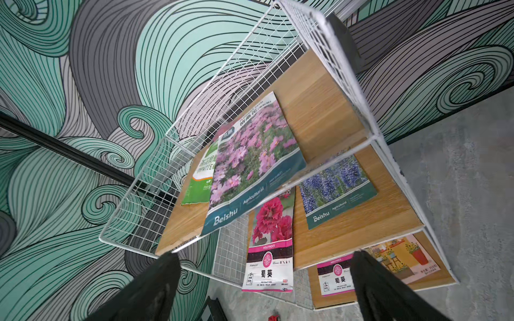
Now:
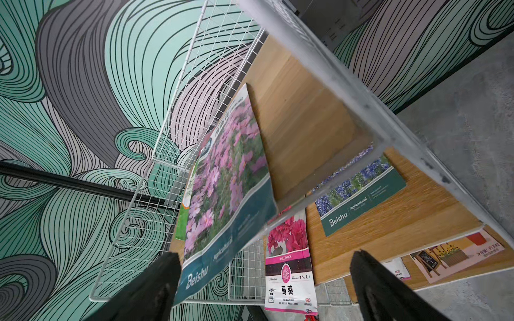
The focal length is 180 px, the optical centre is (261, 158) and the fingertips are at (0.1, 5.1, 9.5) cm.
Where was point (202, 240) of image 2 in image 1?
[228, 195]
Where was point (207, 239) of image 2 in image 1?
[233, 193]
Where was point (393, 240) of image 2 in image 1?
[362, 233]
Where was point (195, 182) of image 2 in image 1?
[218, 157]
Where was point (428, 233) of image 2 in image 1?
[387, 228]
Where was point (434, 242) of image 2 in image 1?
[391, 235]
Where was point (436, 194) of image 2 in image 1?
[397, 202]
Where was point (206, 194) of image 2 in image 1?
[230, 165]
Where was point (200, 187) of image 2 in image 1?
[224, 160]
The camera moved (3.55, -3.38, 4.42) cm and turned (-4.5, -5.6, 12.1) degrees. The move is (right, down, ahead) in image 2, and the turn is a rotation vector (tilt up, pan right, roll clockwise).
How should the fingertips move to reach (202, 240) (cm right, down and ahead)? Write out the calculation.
Same point in image 1: (228, 195)
Lens distortion: small
Without the rotation = (228, 195) rotated by (4.5, 5.6, -12.1) degrees = (253, 184)
Parallax in y = 184 - 240 = -56 px
Pixels from centre = 184 - 158 = 26 px
Depth = (focal length · move down - pixels from centre · move ahead) / parallax = (180 · (-3.38) - 26 · 4.42) / (-56) = (-608.4 - 114.92) / (-56) = -723.32 / (-56) = 12.9 cm
Right of the camera ≈ -4.2 cm
Down from the camera ≈ 5.5 cm
From the fingertips = (right, down, depth) - fingertips = (-4.2, 5.5, 12.9) - (0.1, 5.1, 9.5) = (-4.3, 0.4, 3.4) cm
Between the fingers? no
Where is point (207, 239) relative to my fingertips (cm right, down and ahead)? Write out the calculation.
Same point in image 1: (233, 193)
Lens distortion: small
Without the rotation = (233, 193) rotated by (4.5, 5.6, -12.1) degrees = (257, 182)
Parallax in y = 182 - 239 = -57 px
Pixels from centre = 182 - 158 = 24 px
Depth = (focal length · move down - pixels from centre · move ahead) / parallax = (180 · (-3.38) - 24 · 4.42) / (-57) = (-608.4 - 106.08) / (-57) = -714.48 / (-57) = 12.5 cm
Right of the camera ≈ -3.8 cm
Down from the camera ≈ 5.3 cm
From the fingertips = (right, down, depth) - fingertips = (-3.8, 5.3, 12.5) - (0.1, 5.1, 9.5) = (-3.9, 0.2, 3.0) cm
Between the fingers? no
